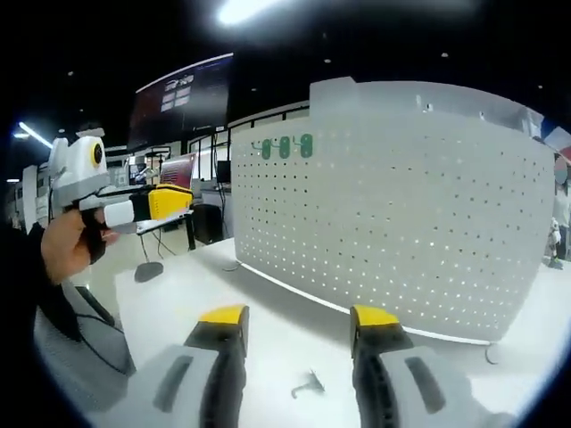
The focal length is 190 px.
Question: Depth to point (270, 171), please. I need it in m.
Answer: 0.390 meters

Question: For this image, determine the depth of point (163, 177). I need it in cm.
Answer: 77.5 centimeters

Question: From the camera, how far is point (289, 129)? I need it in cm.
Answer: 34.0 centimeters

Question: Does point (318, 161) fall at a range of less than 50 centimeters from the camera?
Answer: yes

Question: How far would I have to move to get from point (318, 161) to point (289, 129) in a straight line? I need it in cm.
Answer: 9.3 centimeters

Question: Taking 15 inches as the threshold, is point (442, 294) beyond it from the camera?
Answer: no

